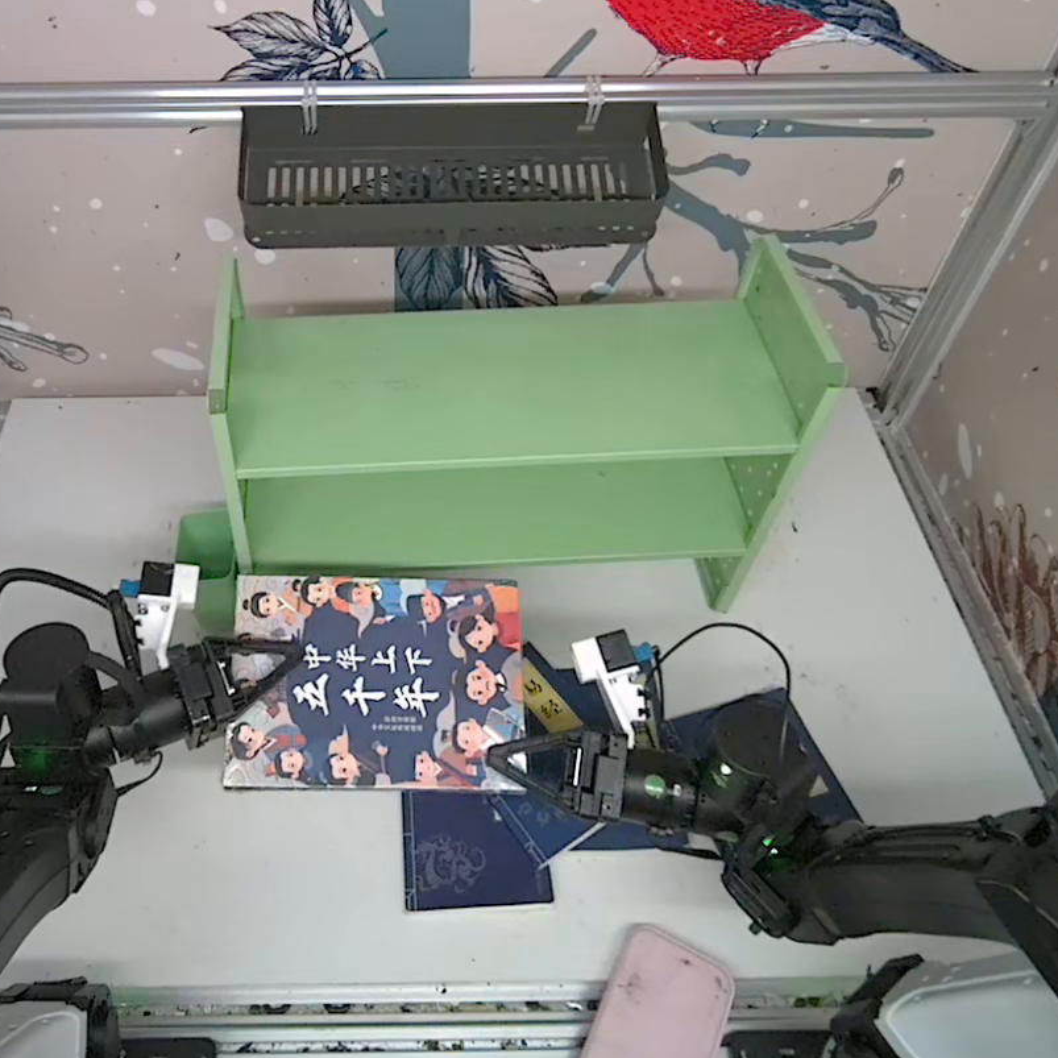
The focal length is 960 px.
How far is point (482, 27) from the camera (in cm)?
92.3
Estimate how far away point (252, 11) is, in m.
0.907
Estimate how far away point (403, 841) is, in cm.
87.0
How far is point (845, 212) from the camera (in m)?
1.071
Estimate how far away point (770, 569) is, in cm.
107.2
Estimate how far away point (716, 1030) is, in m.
0.751
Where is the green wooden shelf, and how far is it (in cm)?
(529, 435), 81.8 cm
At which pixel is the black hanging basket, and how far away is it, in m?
(312, 177), 0.950 m
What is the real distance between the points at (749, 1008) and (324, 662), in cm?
46.1
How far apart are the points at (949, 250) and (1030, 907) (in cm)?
85.8
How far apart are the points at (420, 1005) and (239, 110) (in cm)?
82.2
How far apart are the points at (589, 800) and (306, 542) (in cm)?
36.3
